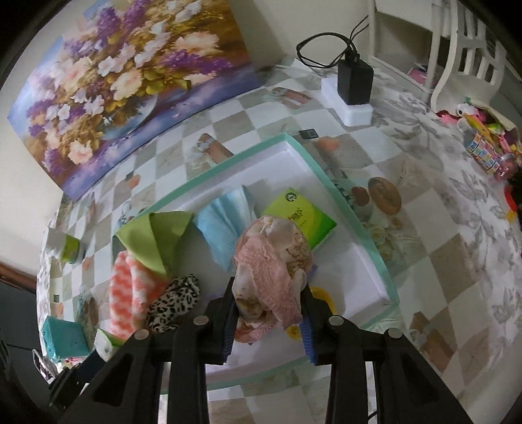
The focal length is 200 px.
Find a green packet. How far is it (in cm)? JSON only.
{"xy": [290, 205], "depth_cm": 19.5}
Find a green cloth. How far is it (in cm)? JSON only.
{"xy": [151, 237], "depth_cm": 17.9}
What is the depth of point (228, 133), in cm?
29.2
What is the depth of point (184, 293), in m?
0.175
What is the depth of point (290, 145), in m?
0.237
